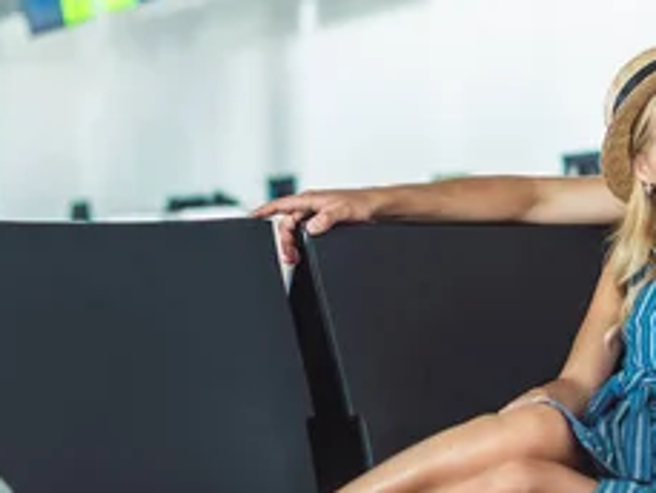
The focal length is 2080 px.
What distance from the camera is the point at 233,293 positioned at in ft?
10.7

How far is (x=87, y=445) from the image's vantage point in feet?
10.0

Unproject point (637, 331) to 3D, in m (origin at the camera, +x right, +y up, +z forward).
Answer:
(0.48, -0.13, 3.20)

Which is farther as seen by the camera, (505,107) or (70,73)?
(70,73)

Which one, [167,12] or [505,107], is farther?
[167,12]

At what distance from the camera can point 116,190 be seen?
45.0 ft

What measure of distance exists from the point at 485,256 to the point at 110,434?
73cm

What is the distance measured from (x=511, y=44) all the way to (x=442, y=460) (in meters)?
6.50

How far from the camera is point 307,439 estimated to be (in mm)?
3236

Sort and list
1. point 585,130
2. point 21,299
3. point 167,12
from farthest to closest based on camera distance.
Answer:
point 167,12 > point 585,130 > point 21,299

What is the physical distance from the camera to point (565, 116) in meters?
8.84

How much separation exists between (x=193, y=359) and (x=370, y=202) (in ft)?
1.35

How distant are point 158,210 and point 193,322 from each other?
31.8 ft

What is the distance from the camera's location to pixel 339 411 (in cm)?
331

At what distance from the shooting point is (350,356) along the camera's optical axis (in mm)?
3269

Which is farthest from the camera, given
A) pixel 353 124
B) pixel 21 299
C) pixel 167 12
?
pixel 167 12

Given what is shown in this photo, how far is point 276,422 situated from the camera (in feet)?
10.5

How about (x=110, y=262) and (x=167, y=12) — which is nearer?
(x=110, y=262)

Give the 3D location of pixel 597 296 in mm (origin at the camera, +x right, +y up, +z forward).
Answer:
(430, -80, 3307)

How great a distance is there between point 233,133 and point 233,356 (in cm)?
903

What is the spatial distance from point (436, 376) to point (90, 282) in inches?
22.2

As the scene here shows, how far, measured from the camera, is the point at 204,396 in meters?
3.17

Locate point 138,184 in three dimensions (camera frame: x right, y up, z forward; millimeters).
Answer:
(-1199, 390, 13449)
